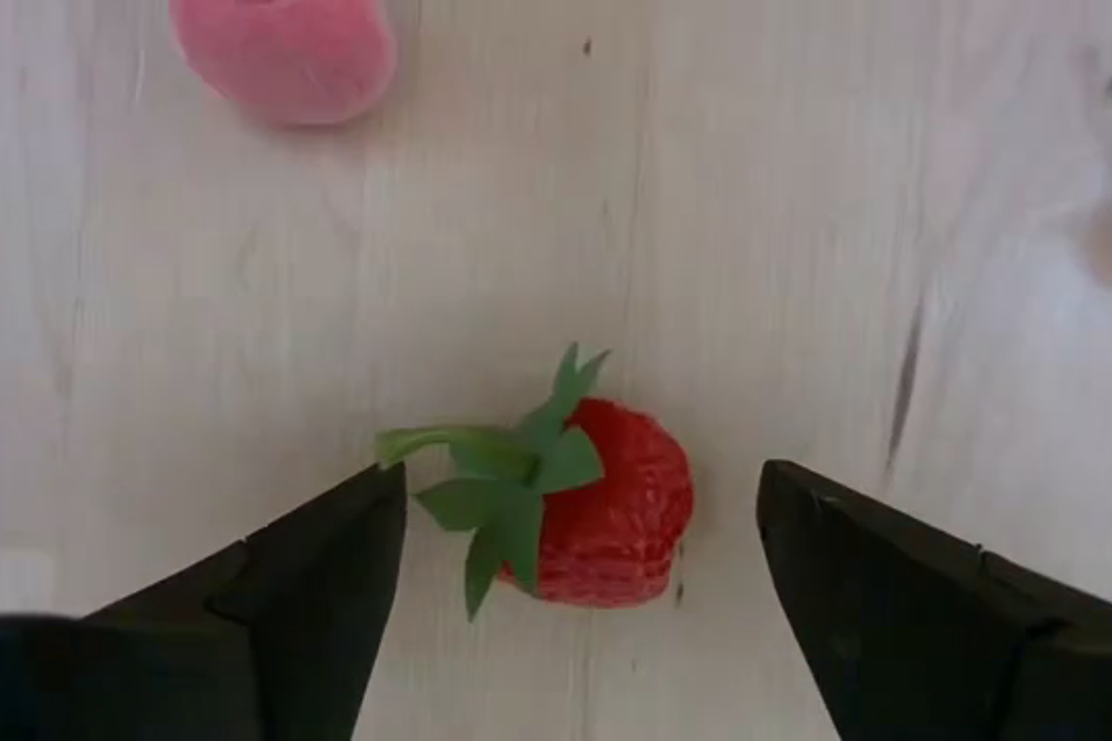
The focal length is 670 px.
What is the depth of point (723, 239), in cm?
11.7
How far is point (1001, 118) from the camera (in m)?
0.120
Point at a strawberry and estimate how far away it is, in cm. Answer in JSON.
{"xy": [569, 492], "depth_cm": 9.6}
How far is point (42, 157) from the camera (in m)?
0.110
